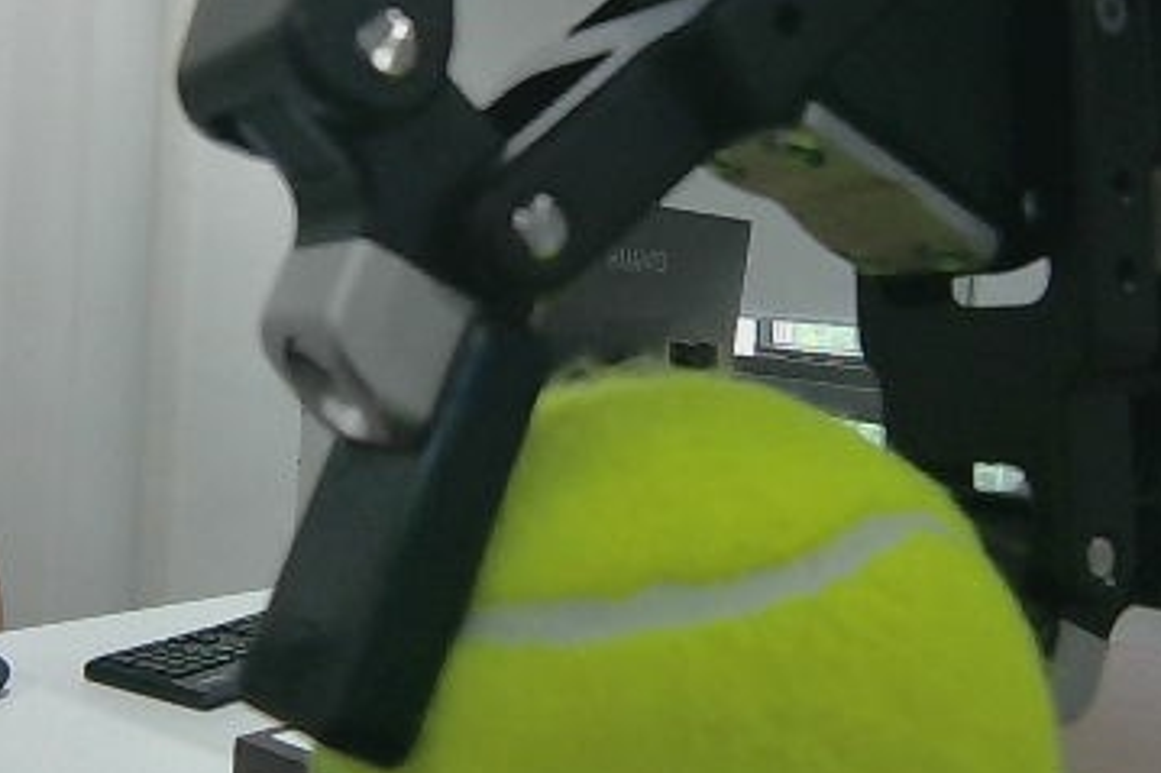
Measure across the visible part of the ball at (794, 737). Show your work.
Physical size ≈ 5.4 cm
Edge pixels: (422, 737), (1055, 737)
Size in pixels = 1055 - 422 = 633 px
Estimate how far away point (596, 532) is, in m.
0.12
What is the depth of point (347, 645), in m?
0.12
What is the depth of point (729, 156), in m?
0.15
